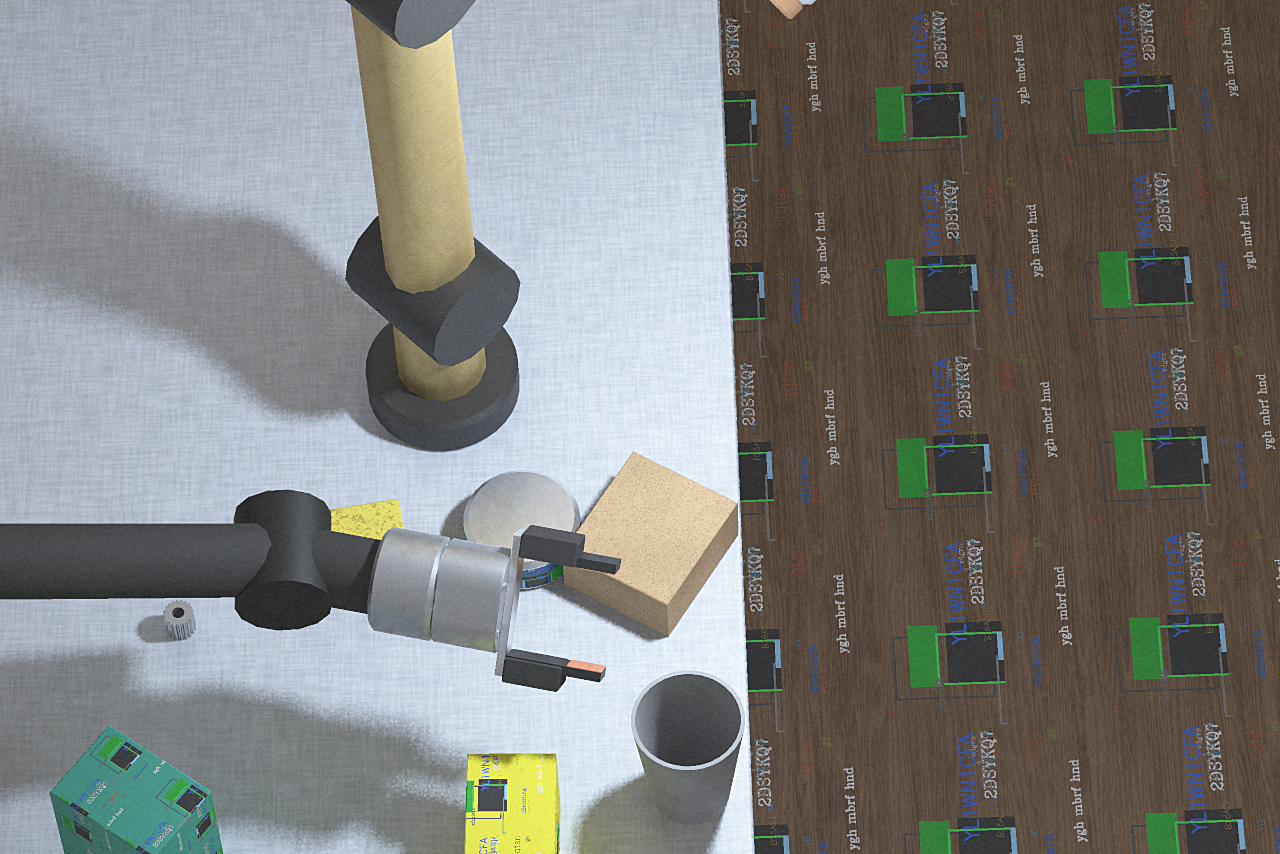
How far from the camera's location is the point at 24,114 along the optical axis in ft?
13.852

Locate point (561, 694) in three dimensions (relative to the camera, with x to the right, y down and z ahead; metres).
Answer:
(-0.056, 0.192, 3.933)

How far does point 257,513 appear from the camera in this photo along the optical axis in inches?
149.47

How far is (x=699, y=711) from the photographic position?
3.855 m

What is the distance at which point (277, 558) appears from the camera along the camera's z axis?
3.772 m

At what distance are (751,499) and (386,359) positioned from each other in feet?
3.145

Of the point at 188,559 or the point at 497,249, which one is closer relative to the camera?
the point at 188,559

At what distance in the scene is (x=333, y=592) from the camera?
12.410 feet

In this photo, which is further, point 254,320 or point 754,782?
point 754,782

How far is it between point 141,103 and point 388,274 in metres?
0.391

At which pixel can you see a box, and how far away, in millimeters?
(654, 542), 3946 millimeters

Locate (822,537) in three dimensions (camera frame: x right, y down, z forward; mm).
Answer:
(164, 99, 4933)

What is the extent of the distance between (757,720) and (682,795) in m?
1.012

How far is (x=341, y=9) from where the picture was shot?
426.8cm

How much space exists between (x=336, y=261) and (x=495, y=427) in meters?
0.200

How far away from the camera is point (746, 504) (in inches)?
195.03

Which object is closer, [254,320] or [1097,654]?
[254,320]

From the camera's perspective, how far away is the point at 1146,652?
191.32 inches
